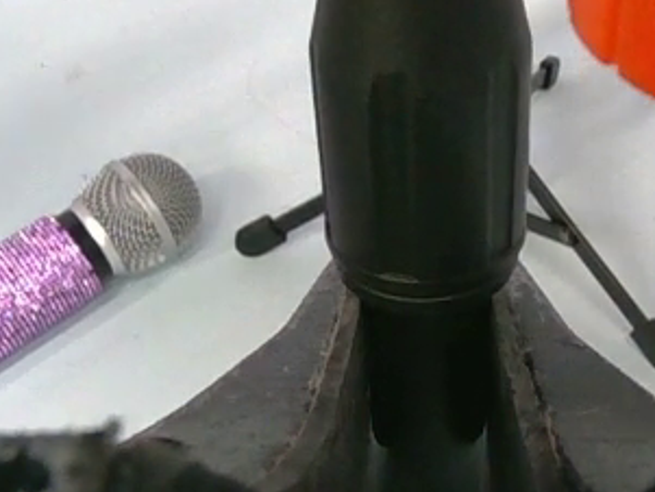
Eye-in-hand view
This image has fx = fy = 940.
The distance between the lens and the spot at column 14, row 397 is 15.9 inches.
Between the spot at column 244, row 207 and the spot at column 22, row 38, the one that comes first in depth is the spot at column 244, row 207.
Of the spot at column 194, row 68 and the spot at column 377, row 384, the one in front from the camera's view is the spot at column 377, row 384.
The camera is separated from the spot at column 122, row 362 by 16.1 inches.
The spot at column 144, row 369 sits 15.9 inches from the camera.
